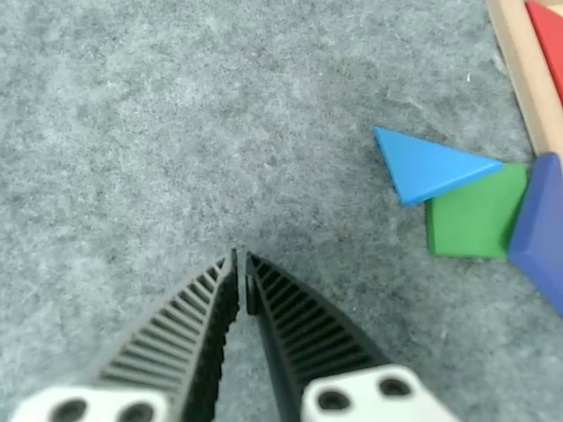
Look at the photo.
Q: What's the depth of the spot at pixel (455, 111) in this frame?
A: 6.1 in
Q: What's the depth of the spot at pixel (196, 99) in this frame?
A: 6.1 in
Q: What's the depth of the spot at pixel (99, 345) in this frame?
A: 5.4 in
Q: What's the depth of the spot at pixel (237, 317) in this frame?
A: 5.4 in
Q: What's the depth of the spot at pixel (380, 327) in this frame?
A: 5.4 in
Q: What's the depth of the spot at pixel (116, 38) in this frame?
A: 6.4 in
